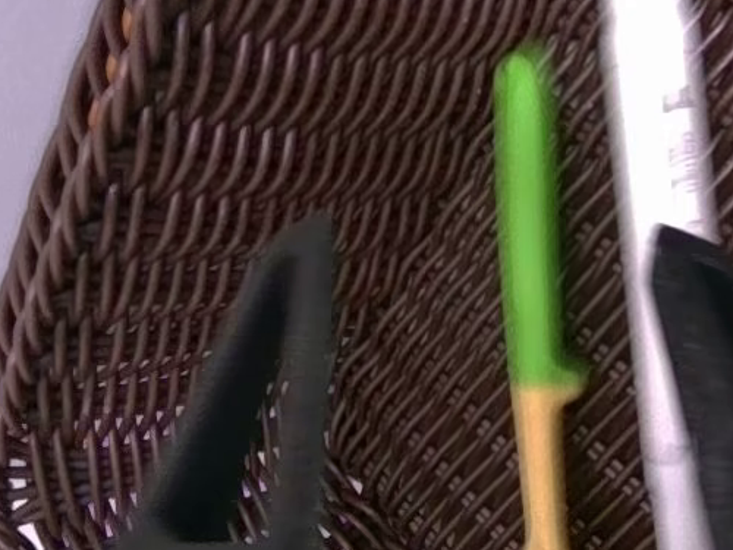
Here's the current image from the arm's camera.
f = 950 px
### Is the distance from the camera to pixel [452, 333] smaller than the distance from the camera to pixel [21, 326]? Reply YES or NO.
NO

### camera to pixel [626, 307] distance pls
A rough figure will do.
22 centimetres

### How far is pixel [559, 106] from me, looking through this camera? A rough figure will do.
23 centimetres

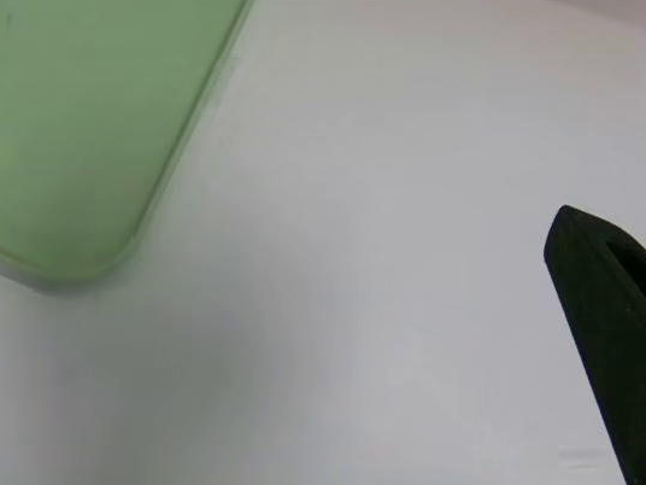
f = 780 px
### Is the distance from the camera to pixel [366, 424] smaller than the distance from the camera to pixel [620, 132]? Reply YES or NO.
YES

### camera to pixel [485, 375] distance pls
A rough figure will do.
34 centimetres

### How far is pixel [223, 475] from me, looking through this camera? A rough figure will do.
31 centimetres

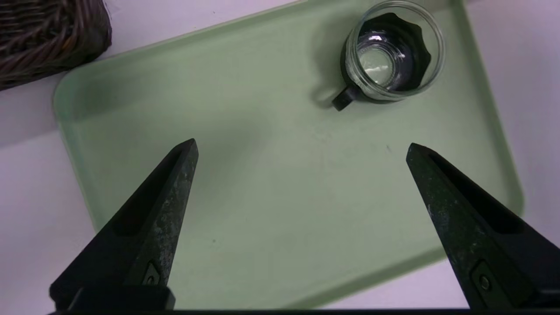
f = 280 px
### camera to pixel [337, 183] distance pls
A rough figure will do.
26 centimetres

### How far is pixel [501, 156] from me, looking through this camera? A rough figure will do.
28 centimetres

